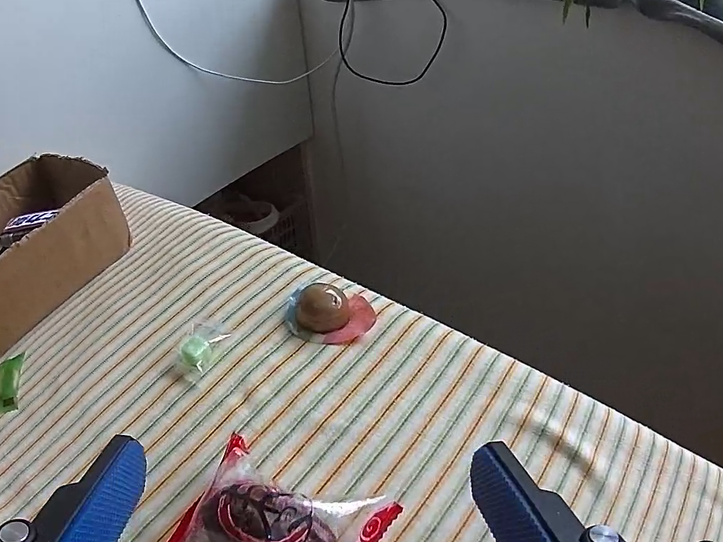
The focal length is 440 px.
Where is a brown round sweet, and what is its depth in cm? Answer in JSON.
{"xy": [323, 306], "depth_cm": 22.5}
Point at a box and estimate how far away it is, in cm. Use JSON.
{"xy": [9, 296], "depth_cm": 23.2}
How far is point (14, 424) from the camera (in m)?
0.21
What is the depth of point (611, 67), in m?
0.33
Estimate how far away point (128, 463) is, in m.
0.10
